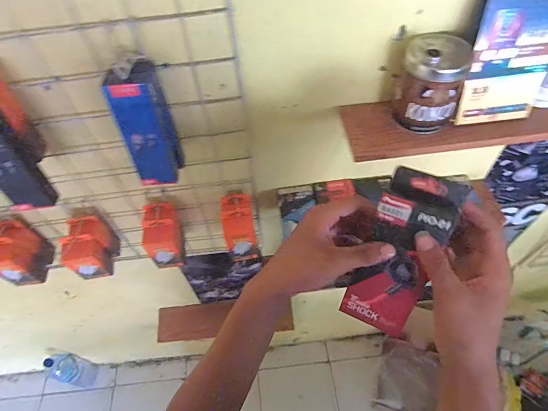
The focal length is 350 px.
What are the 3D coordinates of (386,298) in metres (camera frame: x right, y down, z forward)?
(0.122, 0.102, 0.384)

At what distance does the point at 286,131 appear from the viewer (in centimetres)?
54.2

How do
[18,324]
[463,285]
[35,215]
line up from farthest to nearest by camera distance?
[18,324], [35,215], [463,285]

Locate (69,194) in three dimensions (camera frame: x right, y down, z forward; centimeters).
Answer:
(-33.9, -1.8, 57.4)

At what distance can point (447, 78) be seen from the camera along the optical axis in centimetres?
41.8

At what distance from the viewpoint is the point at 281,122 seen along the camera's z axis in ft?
1.727

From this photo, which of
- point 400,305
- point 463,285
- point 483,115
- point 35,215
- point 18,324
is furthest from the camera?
point 18,324

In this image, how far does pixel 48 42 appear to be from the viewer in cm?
38.7

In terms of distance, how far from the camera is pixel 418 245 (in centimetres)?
33.7

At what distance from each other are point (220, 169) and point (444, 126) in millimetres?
336

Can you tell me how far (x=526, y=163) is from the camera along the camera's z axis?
0.670 m

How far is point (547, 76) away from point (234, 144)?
1.392ft

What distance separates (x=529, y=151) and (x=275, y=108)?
47.7cm

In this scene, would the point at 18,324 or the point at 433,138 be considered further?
the point at 18,324

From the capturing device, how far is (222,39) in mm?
417

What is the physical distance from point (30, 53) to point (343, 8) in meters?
0.361

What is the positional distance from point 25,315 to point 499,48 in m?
1.453

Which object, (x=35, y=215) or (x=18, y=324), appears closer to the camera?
(x=35, y=215)

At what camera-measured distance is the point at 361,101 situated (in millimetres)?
500

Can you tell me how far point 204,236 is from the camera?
0.744m

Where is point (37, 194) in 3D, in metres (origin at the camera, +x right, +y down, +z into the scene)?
(-0.343, -0.016, 0.502)

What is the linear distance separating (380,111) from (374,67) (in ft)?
0.209

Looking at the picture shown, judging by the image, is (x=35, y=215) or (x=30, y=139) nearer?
(x=30, y=139)
